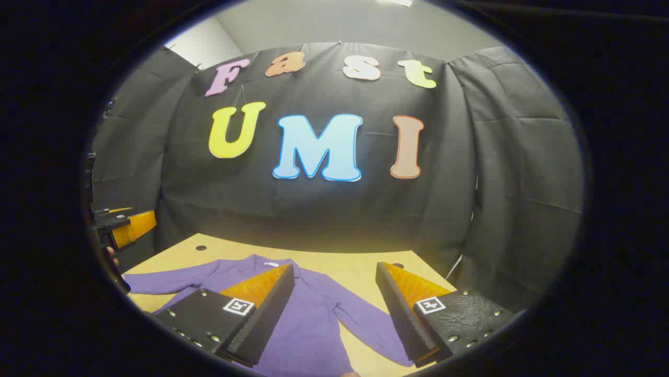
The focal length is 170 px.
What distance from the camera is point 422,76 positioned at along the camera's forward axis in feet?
1.989

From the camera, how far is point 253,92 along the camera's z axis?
61.4cm

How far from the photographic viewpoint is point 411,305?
0.220 feet

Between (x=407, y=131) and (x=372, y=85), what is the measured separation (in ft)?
0.976

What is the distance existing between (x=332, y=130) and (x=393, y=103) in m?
0.322

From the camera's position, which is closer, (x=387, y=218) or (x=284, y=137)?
(x=284, y=137)

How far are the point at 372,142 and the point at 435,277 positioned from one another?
64.8cm

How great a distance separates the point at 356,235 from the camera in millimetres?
704

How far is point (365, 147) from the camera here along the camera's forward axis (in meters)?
0.639

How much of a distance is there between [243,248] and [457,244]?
1.027 m

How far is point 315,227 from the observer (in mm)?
685

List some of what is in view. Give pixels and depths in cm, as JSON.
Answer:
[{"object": "shirt", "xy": [313, 320], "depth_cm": 29.5}, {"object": "table", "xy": [355, 266], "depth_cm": 58.3}]

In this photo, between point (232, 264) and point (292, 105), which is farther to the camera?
point (292, 105)

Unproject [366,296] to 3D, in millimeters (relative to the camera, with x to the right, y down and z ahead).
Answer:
(91, 351, 410)

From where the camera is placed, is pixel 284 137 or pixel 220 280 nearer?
pixel 220 280

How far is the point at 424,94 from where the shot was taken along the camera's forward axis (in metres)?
0.618

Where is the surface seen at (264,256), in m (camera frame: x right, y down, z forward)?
(-0.288, 0.295, 0.594)

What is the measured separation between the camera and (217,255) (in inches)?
20.35
